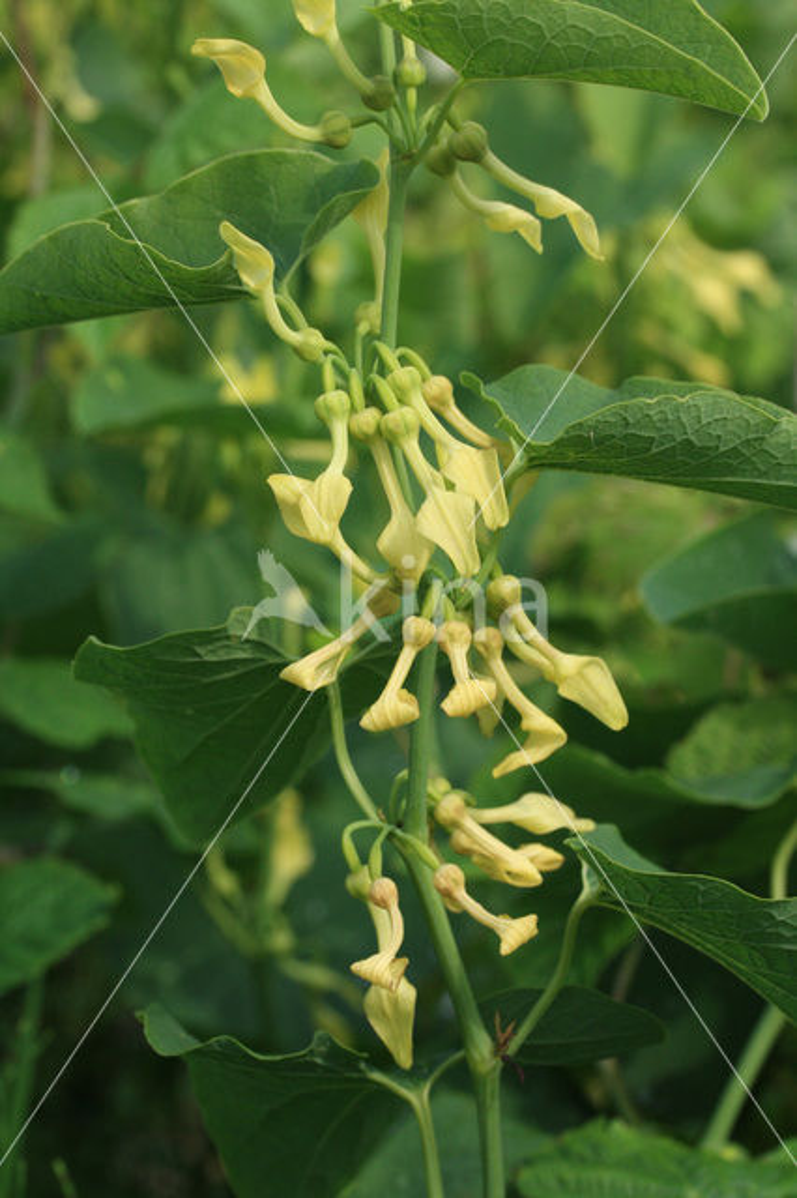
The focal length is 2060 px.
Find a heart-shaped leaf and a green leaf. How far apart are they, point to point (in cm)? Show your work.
Heart-shaped leaf: pixel (575, 1026), depth ≈ 40.2 cm
Green leaf: pixel (217, 717), depth ≈ 41.7 cm
Offset in the image plane ≈ 9.3 cm
Depth offset = 41.7 − 40.2 = 1.5 cm
Distance = √(offset in the image plane² + depth offset²) = √(9.3² + 1.5²) = 9.4 cm
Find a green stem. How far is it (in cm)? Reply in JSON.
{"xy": [560, 968], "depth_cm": 38.2}
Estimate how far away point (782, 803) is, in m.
0.490
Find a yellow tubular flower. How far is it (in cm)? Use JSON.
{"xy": [438, 500], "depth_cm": 36.2}
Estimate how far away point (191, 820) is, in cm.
43.7
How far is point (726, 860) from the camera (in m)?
0.520
